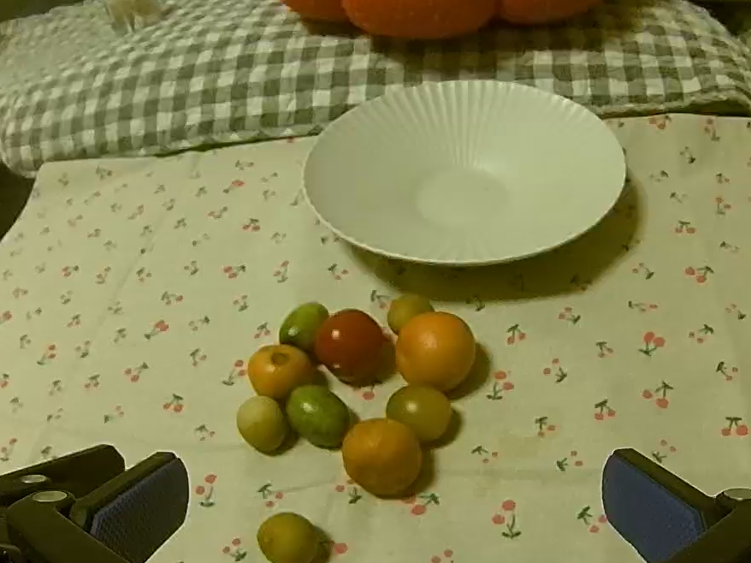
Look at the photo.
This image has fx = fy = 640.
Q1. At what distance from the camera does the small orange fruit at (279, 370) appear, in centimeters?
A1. approx. 32.4 cm

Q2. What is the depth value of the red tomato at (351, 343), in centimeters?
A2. approx. 33.5 cm

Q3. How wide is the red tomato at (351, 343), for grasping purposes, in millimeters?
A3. approx. 39 mm

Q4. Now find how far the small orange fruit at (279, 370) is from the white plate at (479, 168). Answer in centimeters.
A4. approx. 22.7 cm

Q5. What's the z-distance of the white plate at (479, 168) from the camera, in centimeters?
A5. approx. 46.2 cm

